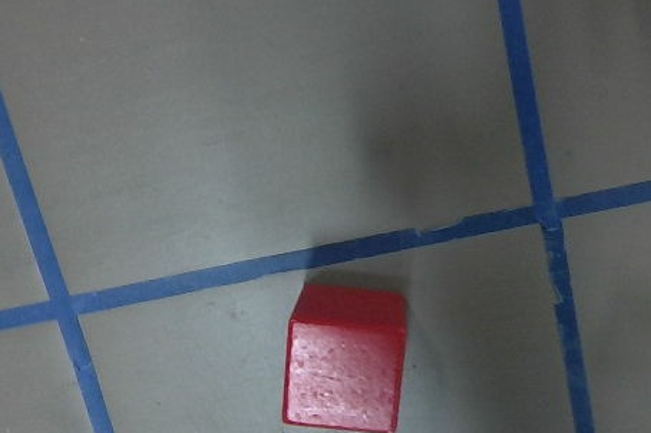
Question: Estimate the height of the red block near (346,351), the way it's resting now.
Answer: Its top is 5.3 centimeters up.

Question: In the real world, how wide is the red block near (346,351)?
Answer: It's about 4.8 centimeters across.

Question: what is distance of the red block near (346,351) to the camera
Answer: It's roughly 27.6 centimeters from the lens.

